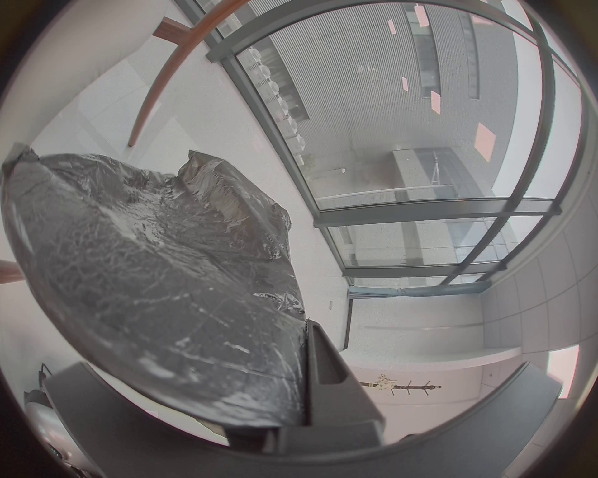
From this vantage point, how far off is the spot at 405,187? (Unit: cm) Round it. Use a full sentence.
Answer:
Looking through the camera, the spot at 405,187 is about 113 cm away.
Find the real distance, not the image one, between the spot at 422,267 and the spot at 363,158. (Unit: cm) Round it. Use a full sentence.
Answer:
Measured in 3D, the distance from the spot at 422,267 to the spot at 363,158 is 219 cm.
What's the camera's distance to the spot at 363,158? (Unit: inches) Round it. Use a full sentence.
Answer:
The camera is separated from the spot at 363,158 by 40 in.
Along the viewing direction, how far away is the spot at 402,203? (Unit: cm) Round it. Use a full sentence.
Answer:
The depth of the spot at 402,203 is 126 cm.
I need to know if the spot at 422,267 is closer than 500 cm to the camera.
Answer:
yes
